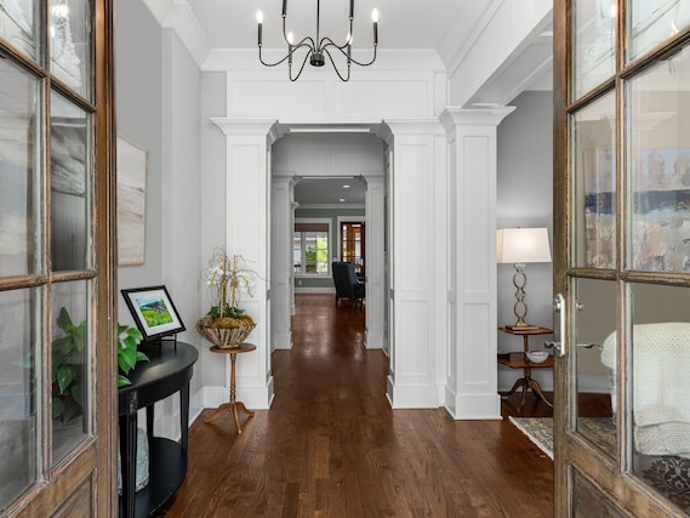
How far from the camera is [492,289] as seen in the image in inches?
150

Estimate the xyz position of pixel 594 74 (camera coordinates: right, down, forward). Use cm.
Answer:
(68, -50, 135)

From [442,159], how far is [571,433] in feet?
9.54

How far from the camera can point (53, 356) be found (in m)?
1.13

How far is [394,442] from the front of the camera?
3.26 m

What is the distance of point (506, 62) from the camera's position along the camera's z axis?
2.77m

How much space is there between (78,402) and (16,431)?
9.0 inches

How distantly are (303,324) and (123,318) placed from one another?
621cm

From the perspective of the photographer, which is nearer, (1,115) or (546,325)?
(1,115)

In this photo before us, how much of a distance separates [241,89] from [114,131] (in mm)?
2770

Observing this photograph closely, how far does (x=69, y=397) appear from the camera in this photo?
1.21 m

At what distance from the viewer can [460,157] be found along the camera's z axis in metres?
3.79

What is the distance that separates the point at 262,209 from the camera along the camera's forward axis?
3.99 metres

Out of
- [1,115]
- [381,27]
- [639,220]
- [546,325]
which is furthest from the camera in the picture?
[546,325]

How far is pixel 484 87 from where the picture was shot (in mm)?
3200

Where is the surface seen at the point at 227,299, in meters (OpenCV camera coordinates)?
(-0.93, 0.32, 3.86)

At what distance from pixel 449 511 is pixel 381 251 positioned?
4.53 meters

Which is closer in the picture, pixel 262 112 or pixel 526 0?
pixel 526 0

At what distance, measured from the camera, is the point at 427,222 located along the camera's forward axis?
13.3 feet

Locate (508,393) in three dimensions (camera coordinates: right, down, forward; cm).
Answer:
(140, 115, 423)

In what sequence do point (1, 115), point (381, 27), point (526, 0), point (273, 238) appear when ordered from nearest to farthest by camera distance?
point (1, 115)
point (526, 0)
point (381, 27)
point (273, 238)

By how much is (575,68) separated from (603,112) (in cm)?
22

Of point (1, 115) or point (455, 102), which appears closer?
point (1, 115)
